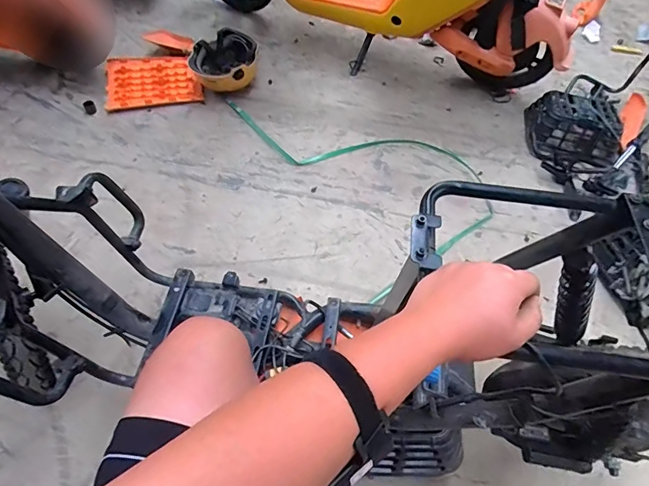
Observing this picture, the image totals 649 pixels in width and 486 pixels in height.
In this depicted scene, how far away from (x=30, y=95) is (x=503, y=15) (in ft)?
5.30

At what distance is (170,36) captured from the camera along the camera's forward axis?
1.82m

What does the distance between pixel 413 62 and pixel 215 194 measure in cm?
108.1

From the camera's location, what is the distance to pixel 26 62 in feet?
4.62

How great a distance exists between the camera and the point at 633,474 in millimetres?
907

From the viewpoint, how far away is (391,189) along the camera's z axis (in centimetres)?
135.4

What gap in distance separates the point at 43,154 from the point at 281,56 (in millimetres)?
996

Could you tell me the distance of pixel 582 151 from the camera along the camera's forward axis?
149.6cm

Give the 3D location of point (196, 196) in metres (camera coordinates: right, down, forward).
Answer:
(-0.380, -0.137, 1.241)

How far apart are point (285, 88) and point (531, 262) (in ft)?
4.06

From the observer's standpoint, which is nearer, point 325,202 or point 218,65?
point 325,202

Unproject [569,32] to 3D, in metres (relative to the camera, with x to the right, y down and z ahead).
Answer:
(0.818, -0.704, 1.401)

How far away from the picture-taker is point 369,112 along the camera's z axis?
1544mm

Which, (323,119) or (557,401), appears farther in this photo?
(323,119)

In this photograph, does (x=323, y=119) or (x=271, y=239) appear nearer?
(x=271, y=239)

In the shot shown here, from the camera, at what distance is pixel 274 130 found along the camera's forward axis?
57.70 inches

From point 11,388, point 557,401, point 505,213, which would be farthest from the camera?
point 505,213

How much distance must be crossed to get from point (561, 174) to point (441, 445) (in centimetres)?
108.5

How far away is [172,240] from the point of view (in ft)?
3.78

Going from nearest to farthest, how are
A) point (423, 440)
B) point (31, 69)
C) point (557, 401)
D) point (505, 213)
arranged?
point (557, 401) < point (423, 440) < point (505, 213) < point (31, 69)

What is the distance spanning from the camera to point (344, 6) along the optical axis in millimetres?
1601

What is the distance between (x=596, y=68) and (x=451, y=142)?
110.8 centimetres

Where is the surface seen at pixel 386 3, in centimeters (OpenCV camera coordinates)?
(22.6, -87.7, 153.5)
